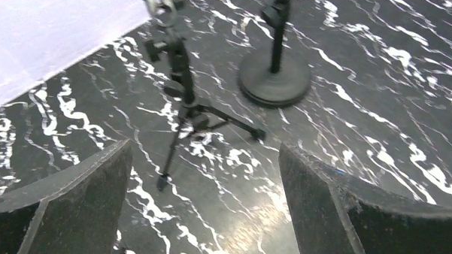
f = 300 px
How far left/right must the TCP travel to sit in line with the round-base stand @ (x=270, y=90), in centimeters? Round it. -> 9 cm to the right, approximately.
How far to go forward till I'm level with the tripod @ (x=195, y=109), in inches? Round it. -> 6 in or so.
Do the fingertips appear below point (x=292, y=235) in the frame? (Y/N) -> N.
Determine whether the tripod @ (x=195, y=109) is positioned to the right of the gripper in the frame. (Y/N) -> N
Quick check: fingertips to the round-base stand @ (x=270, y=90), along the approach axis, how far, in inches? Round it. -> 9 in forward.
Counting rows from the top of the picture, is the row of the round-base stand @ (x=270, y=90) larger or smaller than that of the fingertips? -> The row number is smaller for the round-base stand @ (x=270, y=90).
